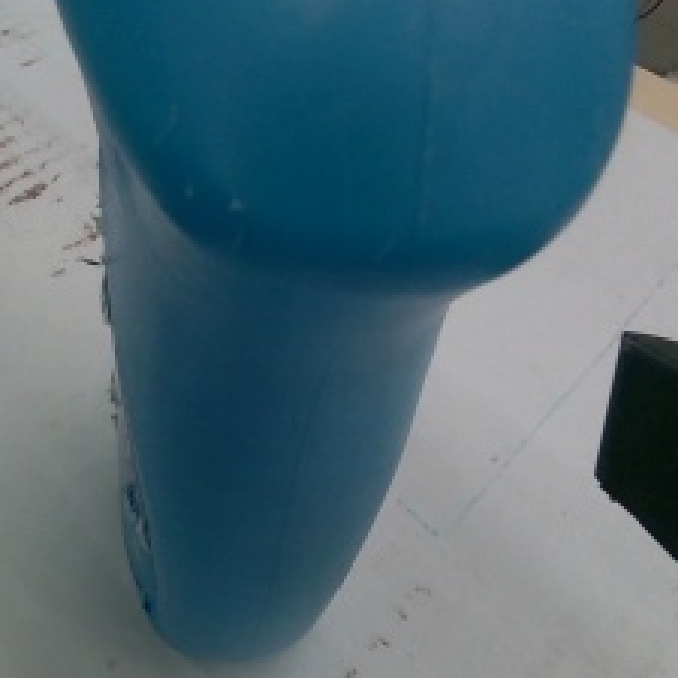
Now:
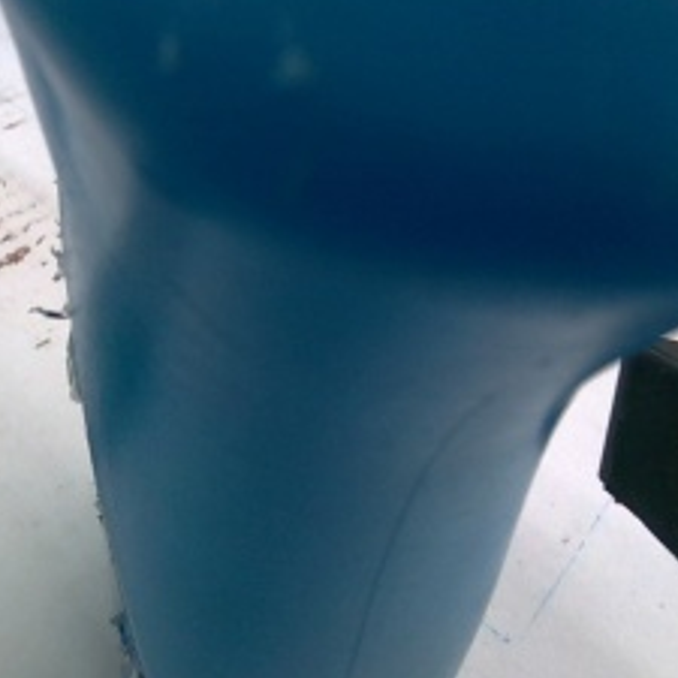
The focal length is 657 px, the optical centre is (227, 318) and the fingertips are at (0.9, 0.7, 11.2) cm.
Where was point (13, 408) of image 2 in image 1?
[34, 327]
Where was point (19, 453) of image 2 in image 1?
[41, 369]
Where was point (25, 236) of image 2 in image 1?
[42, 173]
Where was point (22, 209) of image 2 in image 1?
[39, 147]
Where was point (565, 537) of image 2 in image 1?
[494, 457]
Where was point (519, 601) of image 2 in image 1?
[446, 503]
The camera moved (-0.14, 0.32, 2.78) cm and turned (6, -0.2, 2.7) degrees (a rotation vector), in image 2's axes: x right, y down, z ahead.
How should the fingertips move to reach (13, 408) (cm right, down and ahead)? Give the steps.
In image 1: (34, 327)
Lens distortion: small
With the camera's turn undone = (34, 327) rotated by (-6, 0.2, -2.7) degrees = (37, 405)
Disparity in x = 37 - 13 = 24 px
Pixels from centre = 37 - 227 = -190 px
Depth = (focal length · move right - pixels from centre · move ahead) / disparity = (657 · (-0.14) - (-190) · 2.78) / 24 = (-91.98 - (-528.2)) / 24 = 436.22 / 24 = 18.2 cm
Right of the camera = (x - centre x) · depth / focal length = (13 - 227) · 18.2 / 657 = -5.9 cm
Down from the camera = (y - centre y) · depth / focal length = (408 - 318) · 18.2 / 657 = 2.5 cm
From the fingertips = (right, down, depth) - fingertips = (-5.9, 2.5, 18.2) - (0.9, 0.7, 11.2) = (-6.8, 1.8, 7.0) cm
Would closing now pinch that exact spot? no
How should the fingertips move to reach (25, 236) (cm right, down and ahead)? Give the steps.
In image 1: (42, 173)
Lens distortion: small
With the camera's turn undone = (42, 173) rotated by (-6, 0.2, -2.7) degrees = (43, 252)
Disparity in x = 43 - 25 = 18 px
Pixels from centre = 43 - 227 = -184 px
Depth = (focal length · move right - pixels from centre · move ahead) / disparity = (657 · (-0.14) - (-184) · 2.78) / 18 = (-91.98 - (-511.52)) / 18 = 419.54 / 18 = 23.3 cm
Right of the camera = (x - centre x) · depth / focal length = (25 - 227) · 23.3 / 657 = -7.2 cm
Down from the camera = (y - centre y) · depth / focal length = (236 - 318) · 23.3 / 657 = -2.9 cm
From the fingertips = (right, down, depth) - fingertips = (-7.2, -2.9, 23.3) - (0.9, 0.7, 11.2) = (-8.1, -3.6, 12.1) cm
Would closing now pinch that exact spot? no
